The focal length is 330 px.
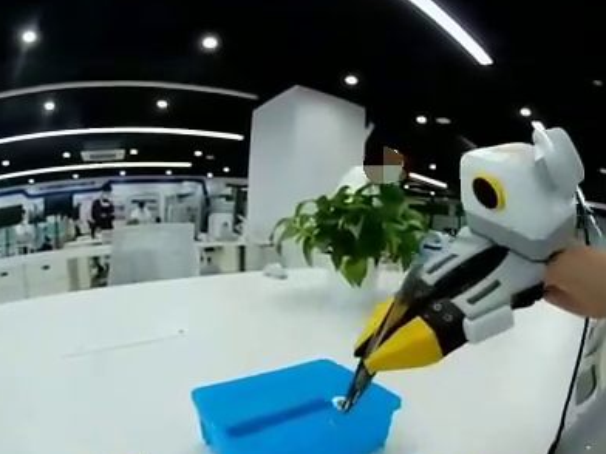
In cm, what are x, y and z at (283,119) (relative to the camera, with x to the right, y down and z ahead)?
(-20.2, -117.3, 339.5)

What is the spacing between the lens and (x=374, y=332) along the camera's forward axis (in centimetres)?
20.2

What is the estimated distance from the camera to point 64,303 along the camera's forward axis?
2.370 ft

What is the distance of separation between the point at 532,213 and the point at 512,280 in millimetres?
44

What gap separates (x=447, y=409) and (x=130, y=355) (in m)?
0.48

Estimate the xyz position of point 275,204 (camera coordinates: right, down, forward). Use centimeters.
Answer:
(-27.9, -23.8, 341.1)

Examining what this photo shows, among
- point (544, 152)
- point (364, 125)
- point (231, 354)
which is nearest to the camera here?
point (544, 152)

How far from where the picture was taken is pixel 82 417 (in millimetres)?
259

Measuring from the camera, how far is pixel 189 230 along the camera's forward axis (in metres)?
1.66

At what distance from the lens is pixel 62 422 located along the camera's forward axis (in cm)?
24.1

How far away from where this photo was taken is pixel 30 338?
458 mm

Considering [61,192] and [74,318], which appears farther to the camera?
[61,192]

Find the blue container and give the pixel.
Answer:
[274, 440]

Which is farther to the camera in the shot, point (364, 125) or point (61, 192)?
point (61, 192)

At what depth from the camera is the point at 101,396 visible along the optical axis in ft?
1.02

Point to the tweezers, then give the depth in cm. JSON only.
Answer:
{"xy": [356, 388], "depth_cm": 19.7}

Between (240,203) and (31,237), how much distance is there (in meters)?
3.39

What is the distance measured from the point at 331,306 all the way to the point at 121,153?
491.9cm

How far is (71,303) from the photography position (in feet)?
2.38
